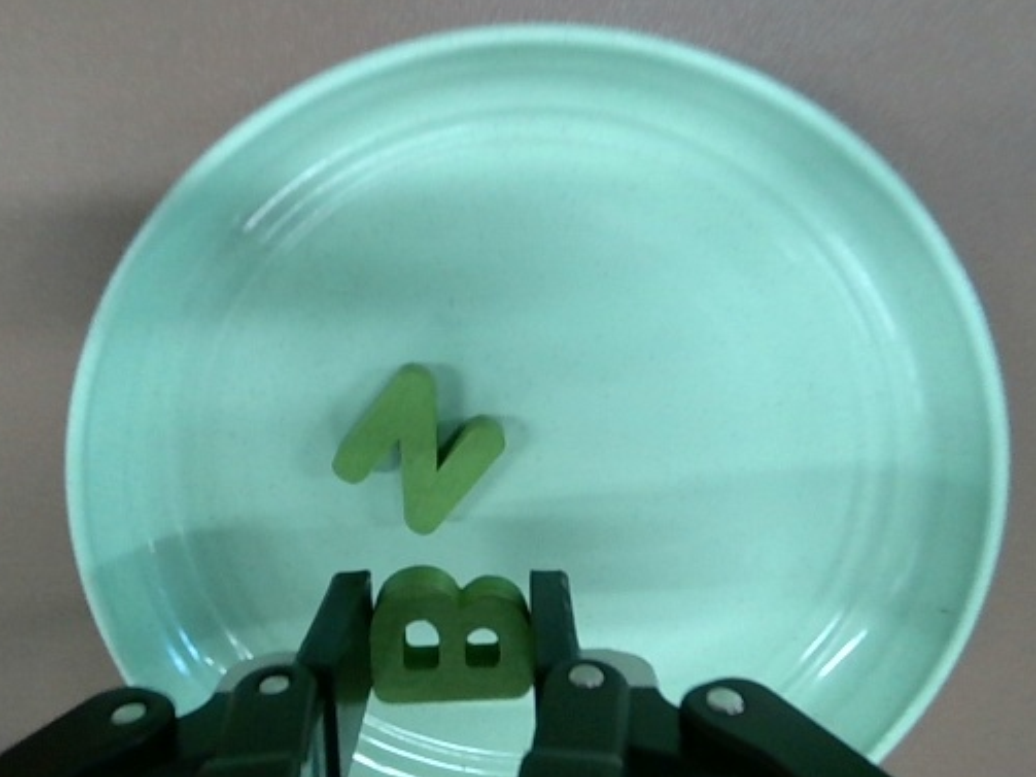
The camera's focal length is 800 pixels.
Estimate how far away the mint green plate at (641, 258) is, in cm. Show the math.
Real span: about 18.6 cm
Edge pixels: (87, 346), (1004, 412)
Span in pixels = sqrt((1004 - 87)^2 + (412 - 346)^2) = 919 px
Distance from the camera = focal length * real span / span in pixels = 800 * 18.6 / 919 = 16.2 cm
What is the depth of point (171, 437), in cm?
17.9
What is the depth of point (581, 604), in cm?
19.4
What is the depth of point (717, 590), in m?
0.19
